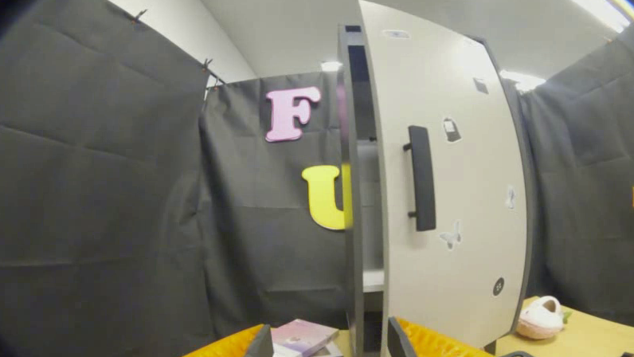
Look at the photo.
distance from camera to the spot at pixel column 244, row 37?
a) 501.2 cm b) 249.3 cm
b
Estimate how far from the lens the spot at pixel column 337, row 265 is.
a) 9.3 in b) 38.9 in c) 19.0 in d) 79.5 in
b
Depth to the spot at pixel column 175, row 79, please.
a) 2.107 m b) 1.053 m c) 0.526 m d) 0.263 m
b
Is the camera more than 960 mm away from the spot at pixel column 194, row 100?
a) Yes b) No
a
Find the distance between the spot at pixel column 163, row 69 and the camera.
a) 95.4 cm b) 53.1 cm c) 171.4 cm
a
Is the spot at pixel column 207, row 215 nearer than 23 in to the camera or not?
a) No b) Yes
a
